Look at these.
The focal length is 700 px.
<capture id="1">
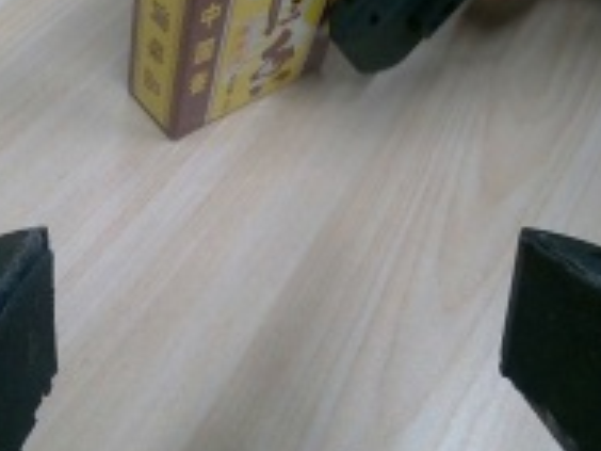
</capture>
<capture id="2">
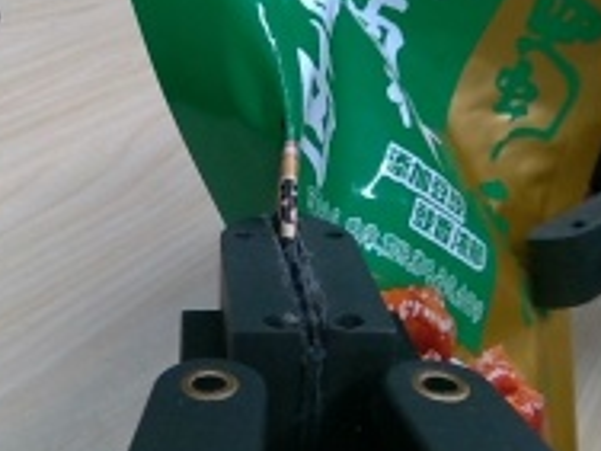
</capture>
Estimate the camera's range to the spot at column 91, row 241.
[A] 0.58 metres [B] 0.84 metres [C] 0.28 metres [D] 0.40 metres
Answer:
C
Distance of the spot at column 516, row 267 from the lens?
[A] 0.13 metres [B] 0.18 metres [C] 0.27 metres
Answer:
B
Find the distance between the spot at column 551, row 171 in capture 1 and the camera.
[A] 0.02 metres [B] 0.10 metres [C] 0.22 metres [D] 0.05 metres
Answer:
C
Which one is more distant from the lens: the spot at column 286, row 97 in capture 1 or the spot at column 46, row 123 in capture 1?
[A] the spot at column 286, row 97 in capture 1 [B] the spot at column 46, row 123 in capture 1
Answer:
A
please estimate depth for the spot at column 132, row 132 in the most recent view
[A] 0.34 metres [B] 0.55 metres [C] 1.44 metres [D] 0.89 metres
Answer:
A
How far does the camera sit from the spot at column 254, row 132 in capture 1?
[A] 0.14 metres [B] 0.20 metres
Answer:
B
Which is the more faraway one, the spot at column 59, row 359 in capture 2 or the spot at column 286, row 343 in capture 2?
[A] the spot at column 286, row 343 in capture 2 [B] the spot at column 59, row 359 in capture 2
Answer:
B
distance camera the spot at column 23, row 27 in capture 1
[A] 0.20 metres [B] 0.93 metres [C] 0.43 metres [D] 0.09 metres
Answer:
A
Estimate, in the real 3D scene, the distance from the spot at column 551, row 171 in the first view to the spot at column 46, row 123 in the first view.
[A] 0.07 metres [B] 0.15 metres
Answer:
B
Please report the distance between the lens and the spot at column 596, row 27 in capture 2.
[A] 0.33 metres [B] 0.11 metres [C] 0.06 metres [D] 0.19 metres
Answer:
D
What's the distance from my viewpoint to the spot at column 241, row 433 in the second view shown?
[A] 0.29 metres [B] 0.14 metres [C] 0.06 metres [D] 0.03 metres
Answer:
C
